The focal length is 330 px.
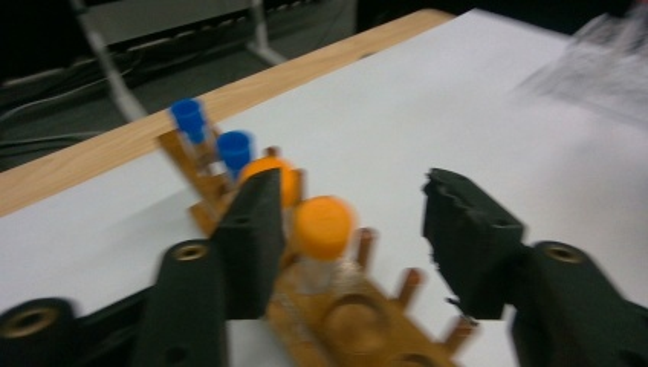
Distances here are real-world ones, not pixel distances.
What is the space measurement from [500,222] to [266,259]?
55 millimetres

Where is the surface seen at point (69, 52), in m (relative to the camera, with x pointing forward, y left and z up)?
(1.680, 1.299, 0.672)

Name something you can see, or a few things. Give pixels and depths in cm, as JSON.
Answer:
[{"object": "orange-capped tube", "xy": [321, 233], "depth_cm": 11.1}]

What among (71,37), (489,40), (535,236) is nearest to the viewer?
(535,236)

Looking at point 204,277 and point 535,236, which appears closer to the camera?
point 204,277

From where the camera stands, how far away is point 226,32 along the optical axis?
2.043 meters

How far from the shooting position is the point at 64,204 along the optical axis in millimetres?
282

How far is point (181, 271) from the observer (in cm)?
6.5

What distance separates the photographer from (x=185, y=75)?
1680mm

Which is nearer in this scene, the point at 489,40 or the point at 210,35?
the point at 489,40

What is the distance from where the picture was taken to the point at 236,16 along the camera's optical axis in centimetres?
209.1

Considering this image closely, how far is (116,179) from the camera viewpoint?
303 millimetres

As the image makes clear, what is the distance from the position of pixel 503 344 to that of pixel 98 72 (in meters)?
2.056

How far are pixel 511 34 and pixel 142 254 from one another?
1.991 feet

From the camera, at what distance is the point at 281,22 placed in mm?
2197

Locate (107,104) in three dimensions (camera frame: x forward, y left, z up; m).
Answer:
(1.507, 0.989, 0.365)

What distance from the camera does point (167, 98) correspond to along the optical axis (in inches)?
60.56

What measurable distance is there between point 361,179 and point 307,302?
0.599ft
